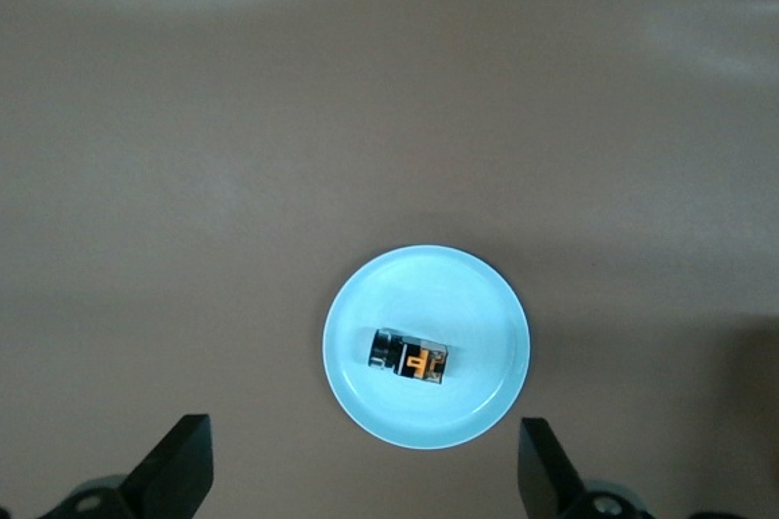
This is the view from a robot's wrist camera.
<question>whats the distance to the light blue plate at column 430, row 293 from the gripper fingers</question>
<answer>12.7in</answer>
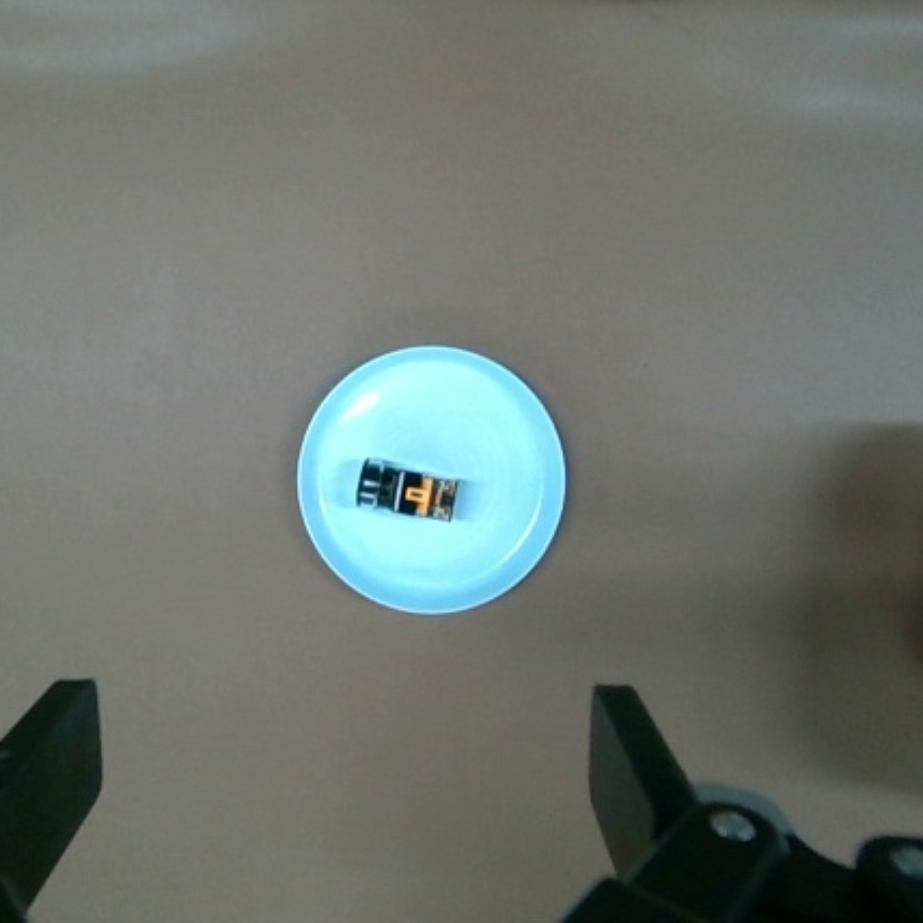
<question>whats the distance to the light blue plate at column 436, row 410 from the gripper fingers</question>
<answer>17.3in</answer>
